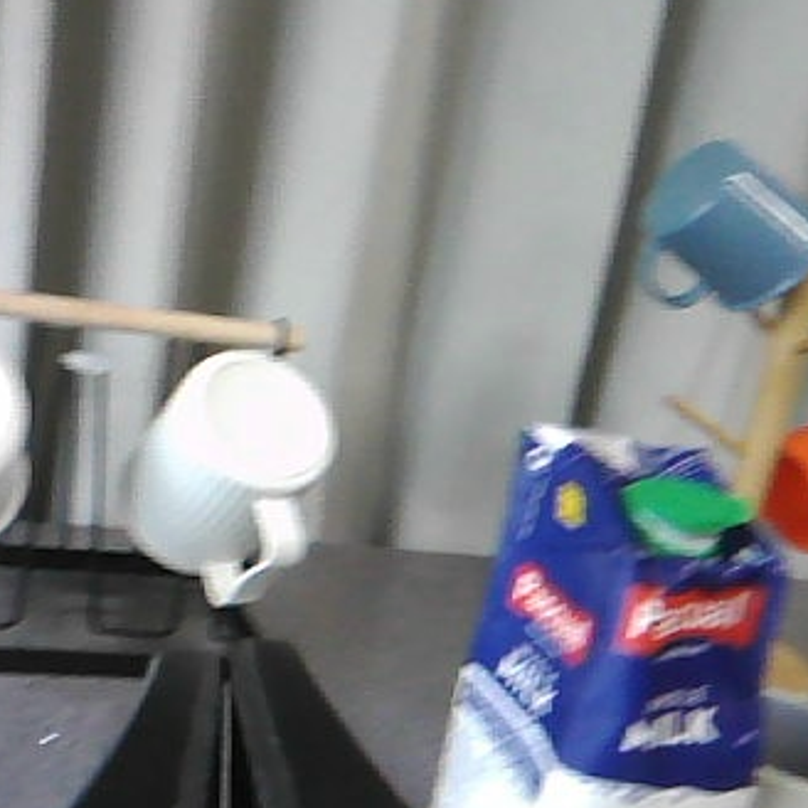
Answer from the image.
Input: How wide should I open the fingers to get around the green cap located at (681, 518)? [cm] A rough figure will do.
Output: 4 cm
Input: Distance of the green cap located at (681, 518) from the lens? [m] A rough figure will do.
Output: 0.35 m
